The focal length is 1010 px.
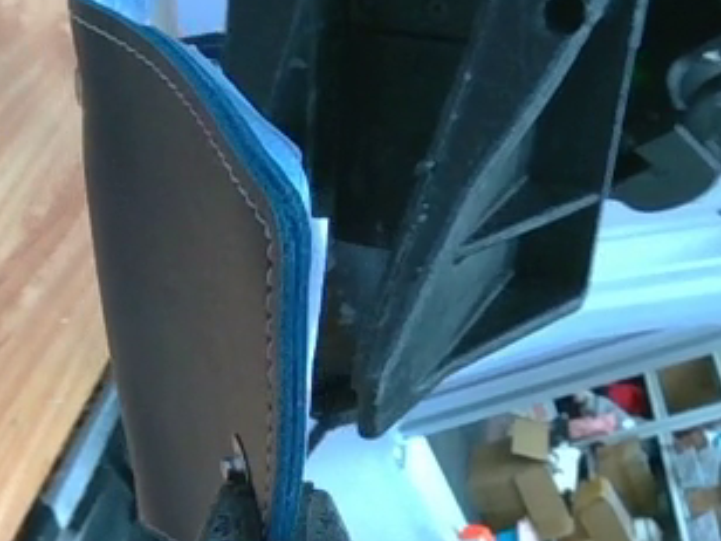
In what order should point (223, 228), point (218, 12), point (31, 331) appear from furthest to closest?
1. point (218, 12)
2. point (31, 331)
3. point (223, 228)

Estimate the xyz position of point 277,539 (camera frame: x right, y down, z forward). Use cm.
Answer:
(-1.0, 3.1, 11.3)

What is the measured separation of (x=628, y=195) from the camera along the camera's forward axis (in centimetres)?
34.5

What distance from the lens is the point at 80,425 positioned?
0.450m

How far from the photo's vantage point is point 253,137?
0.116 m

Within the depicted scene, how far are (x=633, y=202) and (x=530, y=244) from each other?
0.453ft

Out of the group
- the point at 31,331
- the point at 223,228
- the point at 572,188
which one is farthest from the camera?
the point at 31,331

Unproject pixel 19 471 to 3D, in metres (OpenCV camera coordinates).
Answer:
(-0.138, 0.081, 0.396)

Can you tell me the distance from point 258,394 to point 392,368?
4.8 cm

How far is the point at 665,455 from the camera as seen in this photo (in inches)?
204.49

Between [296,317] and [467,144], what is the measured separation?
0.262ft

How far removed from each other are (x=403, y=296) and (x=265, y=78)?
58 millimetres

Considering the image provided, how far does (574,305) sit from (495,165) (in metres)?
0.050

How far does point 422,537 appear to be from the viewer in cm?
86.7

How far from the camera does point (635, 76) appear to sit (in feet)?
1.026

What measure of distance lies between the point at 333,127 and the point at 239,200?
0.110 m

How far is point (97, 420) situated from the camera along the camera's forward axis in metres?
0.464

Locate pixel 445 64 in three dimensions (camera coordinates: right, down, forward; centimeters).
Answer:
(1.7, -4.3, 22.0)

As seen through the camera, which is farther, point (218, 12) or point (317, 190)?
point (218, 12)

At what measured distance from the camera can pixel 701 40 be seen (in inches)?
11.98

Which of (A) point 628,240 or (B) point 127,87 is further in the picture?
(A) point 628,240

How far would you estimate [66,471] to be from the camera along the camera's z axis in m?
0.427
